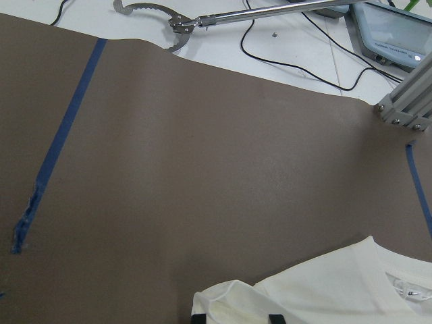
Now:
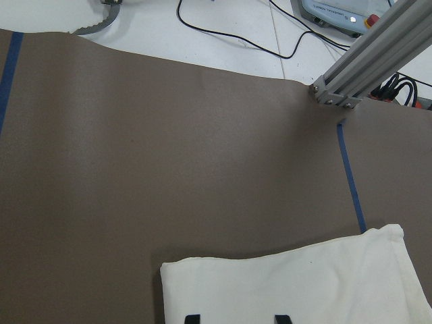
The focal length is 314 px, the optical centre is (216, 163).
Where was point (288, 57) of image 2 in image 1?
[348, 89]
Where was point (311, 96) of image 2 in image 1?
[376, 116]
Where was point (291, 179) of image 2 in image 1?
[355, 192]
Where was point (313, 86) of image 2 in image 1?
[378, 105]
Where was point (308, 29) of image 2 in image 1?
[369, 65]
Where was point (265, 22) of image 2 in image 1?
[325, 57]
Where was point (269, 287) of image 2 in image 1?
[330, 304]
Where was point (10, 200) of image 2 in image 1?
[74, 174]
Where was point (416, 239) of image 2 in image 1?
out of view
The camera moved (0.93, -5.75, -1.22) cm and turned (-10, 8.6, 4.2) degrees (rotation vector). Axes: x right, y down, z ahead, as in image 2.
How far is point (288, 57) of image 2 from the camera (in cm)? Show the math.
In image 1: (348, 89)
Lens distortion: small
Without the rotation = (348, 89) rotated by (10, -8.6, -4.2) degrees = (294, 25)
Disparity in y = 25 − 57 = -32 px
Pixels from centre = 25 − 163 = -138 px
Depth = (focal length × move down − pixels from centre × move ahead) / disparity = (314 × (-5.75) − (-138) × (-1.22)) / (-32) = (-1805.5 − 168.36) / (-32) = -1973.86 / (-32) = 61.7 cm
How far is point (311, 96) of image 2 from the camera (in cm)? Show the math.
In image 1: (376, 116)
Lens distortion: small
Without the rotation = (376, 116) rotated by (10, -8.6, -4.2) degrees = (320, 53)
Disparity in y = 53 − 96 = -43 px
Pixels from centre = 53 − 163 = -110 px
Depth = (focal length × move down − pixels from centre × move ahead) / disparity = (314 × (-5.75) − (-110) × (-1.22)) / (-43) = (-1805.5 − 134.2) / (-43) = -1939.7 / (-43) = 45.1 cm
